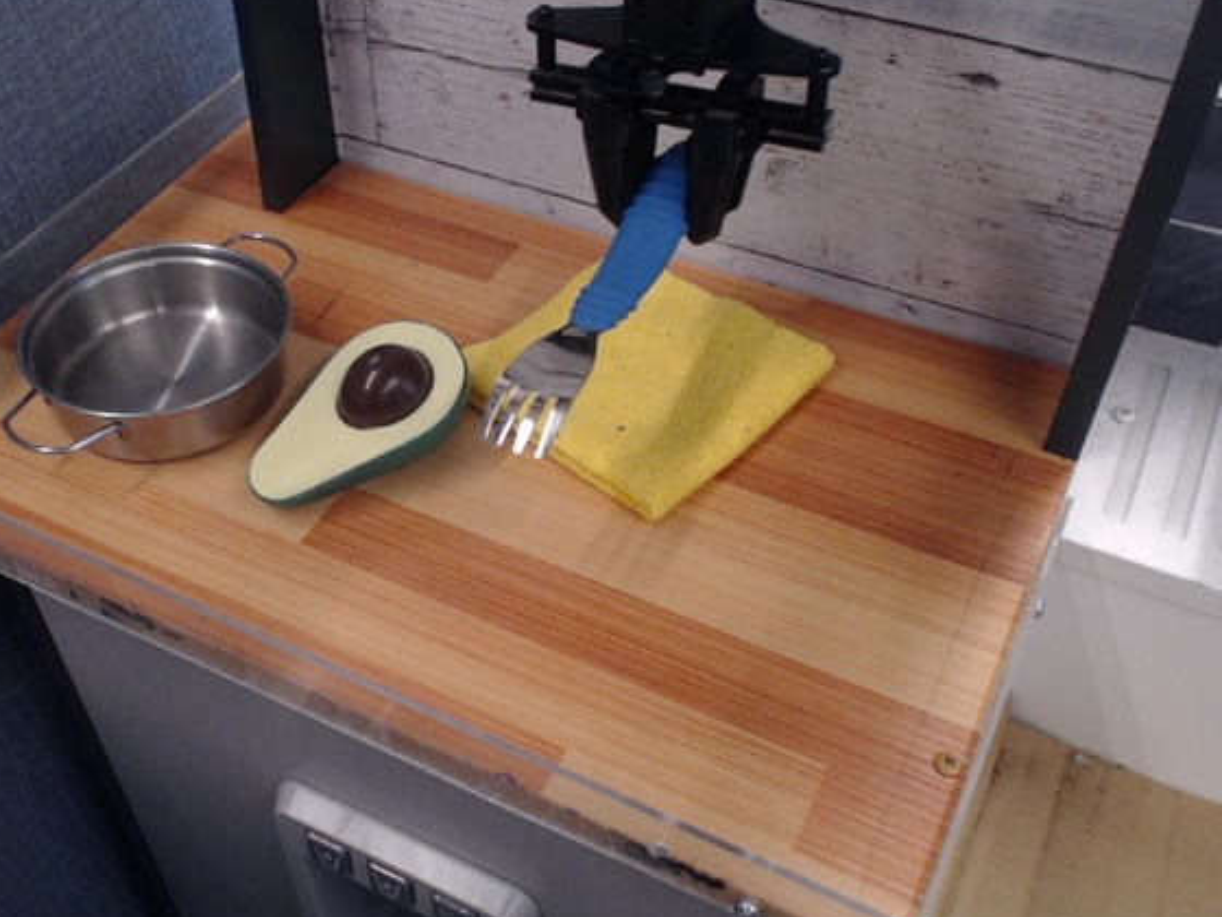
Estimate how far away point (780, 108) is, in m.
0.418
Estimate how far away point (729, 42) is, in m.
0.414
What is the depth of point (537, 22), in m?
0.431
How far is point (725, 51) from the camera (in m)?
0.410
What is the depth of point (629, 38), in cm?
41.2
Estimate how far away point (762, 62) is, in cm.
40.3
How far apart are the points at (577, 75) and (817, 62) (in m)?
0.082
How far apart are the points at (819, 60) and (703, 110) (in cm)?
4.0
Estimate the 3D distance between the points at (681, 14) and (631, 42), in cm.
2.0
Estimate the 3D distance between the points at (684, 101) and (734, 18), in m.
0.029
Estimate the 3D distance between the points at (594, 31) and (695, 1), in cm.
4.1
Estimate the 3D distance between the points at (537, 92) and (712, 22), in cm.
7.3
